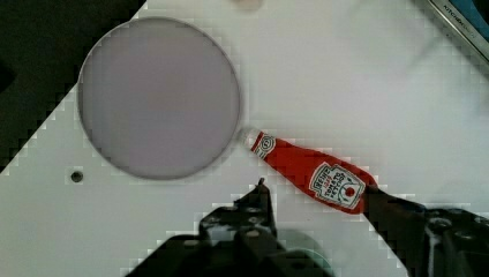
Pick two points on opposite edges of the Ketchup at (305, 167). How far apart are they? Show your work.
Physical size ≈ 5.9 cm
Endpoints: (297, 186), (313, 150)
Size in pixels = sqrt((313 - 297)^2 + (186 - 150)^2) = 39 px
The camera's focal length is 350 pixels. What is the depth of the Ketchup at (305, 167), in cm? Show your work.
Distance from the camera = focal length * physical size / size in pixels = 350 * 5.9 / 39 = 52.9 cm
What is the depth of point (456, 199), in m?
0.574
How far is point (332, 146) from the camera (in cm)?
56.8
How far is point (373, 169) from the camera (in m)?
0.570
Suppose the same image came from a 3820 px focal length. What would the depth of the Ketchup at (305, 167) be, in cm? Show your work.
Distance from the camera = focal length * physical size / size in pixels = 3820 * 5.9 / 39 = 577.9 cm
